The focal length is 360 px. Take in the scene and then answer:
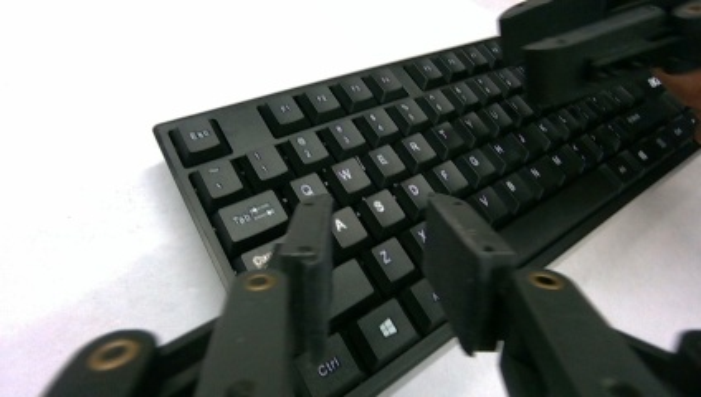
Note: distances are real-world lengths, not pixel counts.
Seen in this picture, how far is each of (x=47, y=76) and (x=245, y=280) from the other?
0.169 meters

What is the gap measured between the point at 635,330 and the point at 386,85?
0.546ft

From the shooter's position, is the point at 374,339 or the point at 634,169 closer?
the point at 374,339

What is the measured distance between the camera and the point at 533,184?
17.3cm

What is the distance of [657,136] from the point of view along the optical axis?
218mm

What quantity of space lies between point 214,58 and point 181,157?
0.081 meters

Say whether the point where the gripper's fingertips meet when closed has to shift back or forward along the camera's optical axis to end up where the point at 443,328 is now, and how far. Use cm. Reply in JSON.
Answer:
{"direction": "forward", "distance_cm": 1.8}

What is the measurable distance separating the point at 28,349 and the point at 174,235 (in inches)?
2.13

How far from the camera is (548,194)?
0.580ft

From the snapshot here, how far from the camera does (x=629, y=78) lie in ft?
0.423

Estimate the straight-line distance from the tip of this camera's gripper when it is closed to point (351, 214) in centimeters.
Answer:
2.8

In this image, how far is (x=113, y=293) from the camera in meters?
0.126

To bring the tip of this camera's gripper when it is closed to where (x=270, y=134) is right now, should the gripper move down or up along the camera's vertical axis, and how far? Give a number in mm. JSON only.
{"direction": "up", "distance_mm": 35}

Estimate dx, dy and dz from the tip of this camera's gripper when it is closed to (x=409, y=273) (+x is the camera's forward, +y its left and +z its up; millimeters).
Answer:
(21, -12, -21)

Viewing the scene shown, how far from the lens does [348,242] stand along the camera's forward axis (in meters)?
0.134

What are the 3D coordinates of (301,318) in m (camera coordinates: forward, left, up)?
(0.075, 0.010, -0.025)

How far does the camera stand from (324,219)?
0.087 meters

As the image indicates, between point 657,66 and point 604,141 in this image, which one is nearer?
point 657,66

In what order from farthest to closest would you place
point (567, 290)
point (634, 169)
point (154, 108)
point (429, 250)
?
1. point (634, 169)
2. point (154, 108)
3. point (429, 250)
4. point (567, 290)

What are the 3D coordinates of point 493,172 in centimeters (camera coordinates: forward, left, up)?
(16.9, -6.8, 1.2)

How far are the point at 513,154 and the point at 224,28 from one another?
0.175m

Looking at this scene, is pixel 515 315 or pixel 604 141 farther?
pixel 604 141

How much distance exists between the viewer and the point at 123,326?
0.398 feet

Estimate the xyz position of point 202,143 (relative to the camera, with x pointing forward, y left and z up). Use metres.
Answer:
(0.140, 0.058, 0.022)

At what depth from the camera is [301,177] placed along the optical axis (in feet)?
0.469

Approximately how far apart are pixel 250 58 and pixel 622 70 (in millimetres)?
172

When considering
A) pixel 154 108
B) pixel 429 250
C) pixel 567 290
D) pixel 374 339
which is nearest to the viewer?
pixel 567 290
